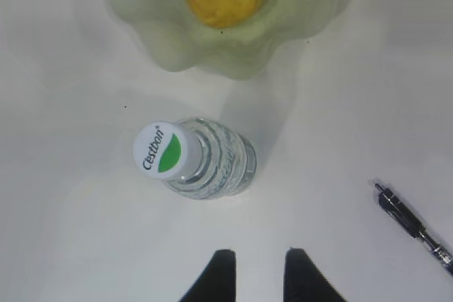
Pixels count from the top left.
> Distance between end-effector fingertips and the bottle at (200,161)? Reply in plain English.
Distance is 11.3 centimeters.
